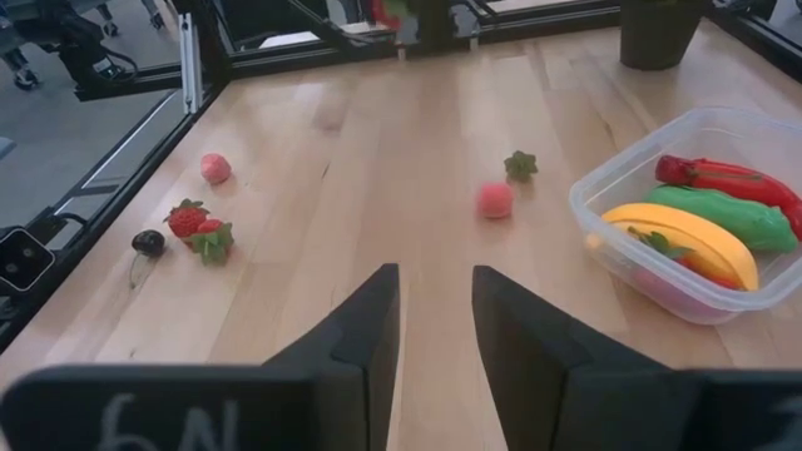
tool tip to the pink fruit at (494, 201) - 23.2 centimeters
the green oblong veg offset left or right of the fingertips - right 22.1 centimeters
the banana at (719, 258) horizontal side vs hand - right
fingertips to the banana along approach axis - 12.2 centimeters
TCP to the red pepper at (703, 173) along tool axis - 18.8 centimeters
the red pepper at (703, 173) lateral side vs the fingertips - right
